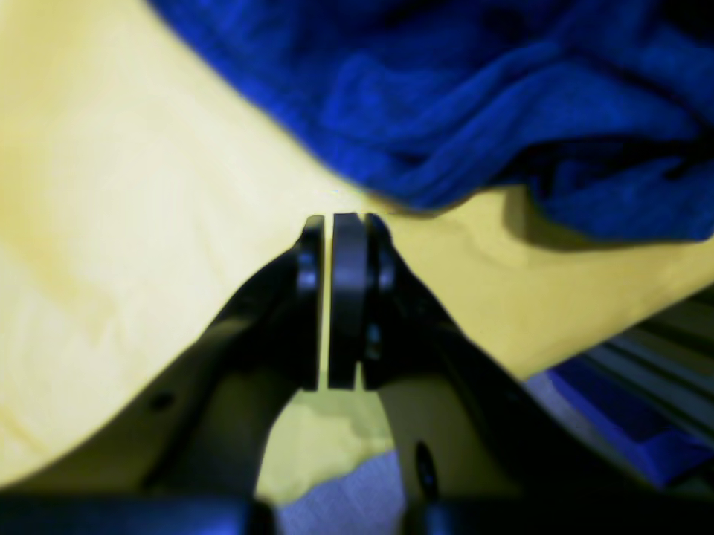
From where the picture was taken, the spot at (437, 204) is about 13.0 centimetres away.
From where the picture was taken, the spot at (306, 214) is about 13.3 centimetres away.
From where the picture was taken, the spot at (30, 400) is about 14.6 centimetres away.
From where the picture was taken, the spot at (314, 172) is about 13.1 centimetres away.
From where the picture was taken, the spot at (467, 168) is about 12.6 centimetres away.
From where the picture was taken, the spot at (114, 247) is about 13.5 centimetres away.
